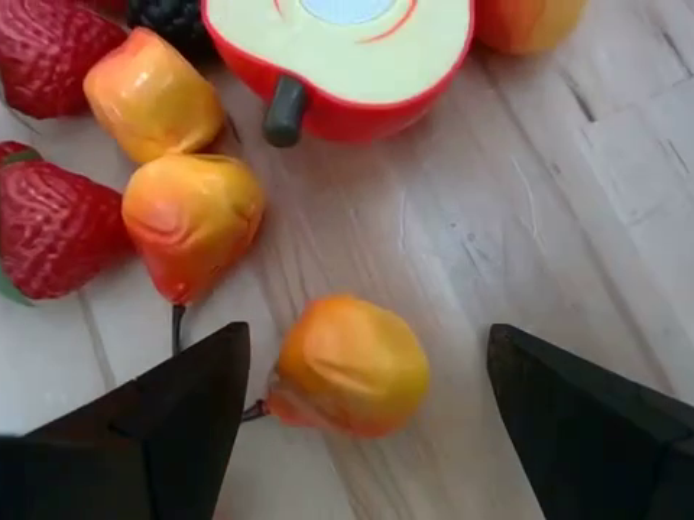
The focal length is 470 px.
Query: How far is the spot at (337, 403) from where the picture was taken?
Result: 0.089m
Query: Depth to the small orange fruit near (347, 360), please.
Result: 0.088m
Query: Is the gap between the camera and the spot at (152, 295) smaller than 0.05m? Write 1 for yes and 0 for no.
Result: 0
